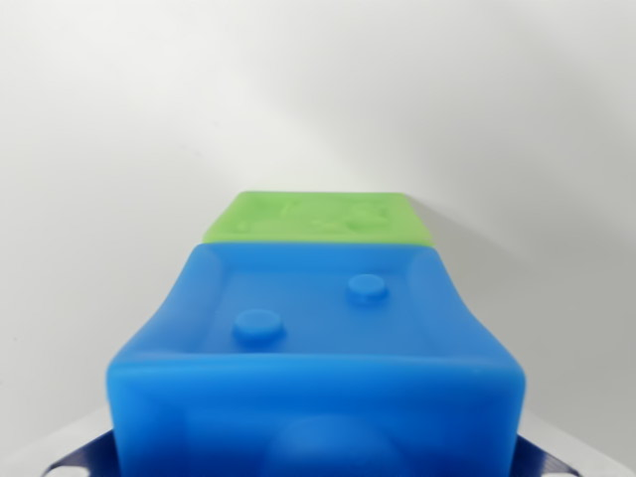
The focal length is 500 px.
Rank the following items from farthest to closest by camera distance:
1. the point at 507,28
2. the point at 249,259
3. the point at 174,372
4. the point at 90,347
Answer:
the point at 90,347 > the point at 507,28 > the point at 249,259 > the point at 174,372

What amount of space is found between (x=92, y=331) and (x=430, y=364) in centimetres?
14.3

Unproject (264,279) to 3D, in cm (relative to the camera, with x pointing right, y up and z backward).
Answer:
(-1.2, -0.8, -9.7)

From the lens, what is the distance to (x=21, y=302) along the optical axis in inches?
6.80

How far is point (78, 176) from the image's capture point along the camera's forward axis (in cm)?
16.1

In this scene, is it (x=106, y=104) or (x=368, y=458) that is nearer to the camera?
(x=368, y=458)

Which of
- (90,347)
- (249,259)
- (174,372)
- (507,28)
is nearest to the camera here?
(174,372)

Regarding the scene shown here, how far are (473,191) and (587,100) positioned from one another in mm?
43

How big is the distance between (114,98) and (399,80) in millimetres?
87

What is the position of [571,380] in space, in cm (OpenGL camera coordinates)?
(8.8, -5.0, -18.1)

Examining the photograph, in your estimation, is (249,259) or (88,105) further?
(88,105)

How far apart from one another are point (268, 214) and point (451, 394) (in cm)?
7.4

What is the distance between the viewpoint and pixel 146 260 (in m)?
0.169

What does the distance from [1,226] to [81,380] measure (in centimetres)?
6.0

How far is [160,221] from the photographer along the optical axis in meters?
0.165

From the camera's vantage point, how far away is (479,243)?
167 mm

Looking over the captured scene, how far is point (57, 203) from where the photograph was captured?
0.163 m

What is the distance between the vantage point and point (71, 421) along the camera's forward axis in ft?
0.610

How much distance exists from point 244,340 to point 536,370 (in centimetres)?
13.9

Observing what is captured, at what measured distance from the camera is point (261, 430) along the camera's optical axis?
7.1cm

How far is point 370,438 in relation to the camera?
0.233 feet

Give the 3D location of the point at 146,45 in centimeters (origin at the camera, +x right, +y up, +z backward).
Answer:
(-5.3, 5.8, -15.0)
